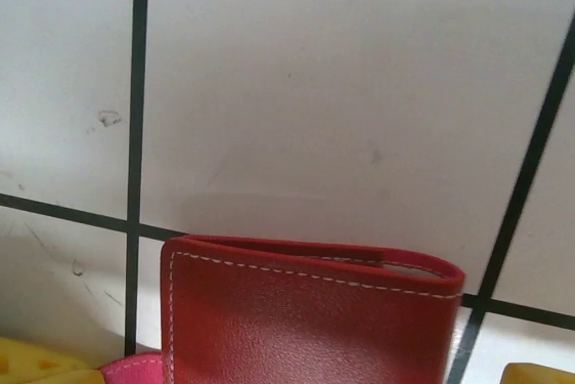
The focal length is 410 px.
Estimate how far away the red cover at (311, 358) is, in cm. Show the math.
Real size ≈ 7.3 cm
Endpoints: (164, 358), (445, 358)
Size in the image = 445 − 164 = 281 px
Depth = focal length × real size / size in the image = 410 × 7.3 / 281 = 10.7 cm
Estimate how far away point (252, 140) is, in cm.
10.4
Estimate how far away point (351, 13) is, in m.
0.091
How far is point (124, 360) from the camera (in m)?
0.130
